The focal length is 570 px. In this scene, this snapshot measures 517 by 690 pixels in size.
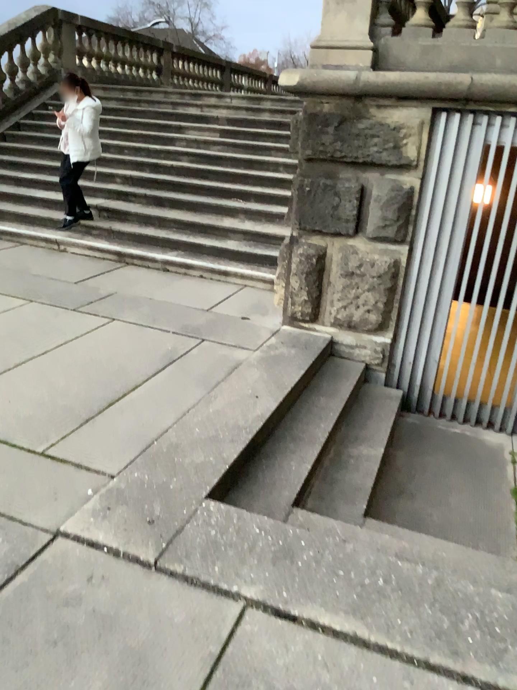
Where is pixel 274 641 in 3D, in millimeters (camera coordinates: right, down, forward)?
(52, 924, 1738)

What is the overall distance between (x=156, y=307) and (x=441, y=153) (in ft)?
7.87

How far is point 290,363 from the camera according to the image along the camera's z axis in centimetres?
376

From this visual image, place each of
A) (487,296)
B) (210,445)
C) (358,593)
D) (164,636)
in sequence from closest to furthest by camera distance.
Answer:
(164,636) < (358,593) < (210,445) < (487,296)

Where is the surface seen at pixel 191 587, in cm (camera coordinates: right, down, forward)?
(-22, 83, 191)

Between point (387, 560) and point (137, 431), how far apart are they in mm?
1336

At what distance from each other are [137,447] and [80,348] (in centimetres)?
127

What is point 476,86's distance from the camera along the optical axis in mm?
3438

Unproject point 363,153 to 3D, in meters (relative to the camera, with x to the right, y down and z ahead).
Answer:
(0.71, -1.22, 3.80)

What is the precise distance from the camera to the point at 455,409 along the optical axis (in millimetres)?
4238

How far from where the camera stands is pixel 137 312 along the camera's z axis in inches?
175

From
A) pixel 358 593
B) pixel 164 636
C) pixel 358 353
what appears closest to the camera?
pixel 164 636

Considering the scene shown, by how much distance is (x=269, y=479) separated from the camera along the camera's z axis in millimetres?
2742

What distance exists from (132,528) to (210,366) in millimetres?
1588

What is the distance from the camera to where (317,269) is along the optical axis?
4.16 metres

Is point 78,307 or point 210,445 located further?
point 78,307

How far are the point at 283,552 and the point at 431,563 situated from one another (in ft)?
1.86

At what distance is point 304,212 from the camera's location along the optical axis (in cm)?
405

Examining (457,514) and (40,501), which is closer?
(40,501)

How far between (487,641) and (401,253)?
2655 mm

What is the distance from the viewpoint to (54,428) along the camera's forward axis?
2.78 metres

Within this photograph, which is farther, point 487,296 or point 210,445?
point 487,296

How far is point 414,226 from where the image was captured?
3930 mm
